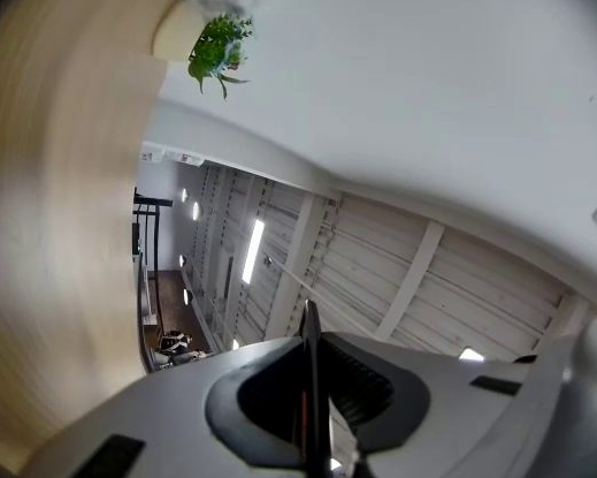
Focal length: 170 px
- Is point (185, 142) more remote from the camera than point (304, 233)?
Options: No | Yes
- No
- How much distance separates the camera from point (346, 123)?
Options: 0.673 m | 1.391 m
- 0.673 m
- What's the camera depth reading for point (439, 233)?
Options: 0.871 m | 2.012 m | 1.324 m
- 1.324 m
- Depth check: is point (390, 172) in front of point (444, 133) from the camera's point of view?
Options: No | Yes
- No
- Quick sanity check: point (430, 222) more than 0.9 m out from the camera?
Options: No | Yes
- Yes
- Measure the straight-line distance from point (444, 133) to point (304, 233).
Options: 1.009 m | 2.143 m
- 2.143 m
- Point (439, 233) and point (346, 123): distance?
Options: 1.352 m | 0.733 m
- 1.352 m
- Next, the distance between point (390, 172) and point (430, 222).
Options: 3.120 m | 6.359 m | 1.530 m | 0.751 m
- 0.751 m
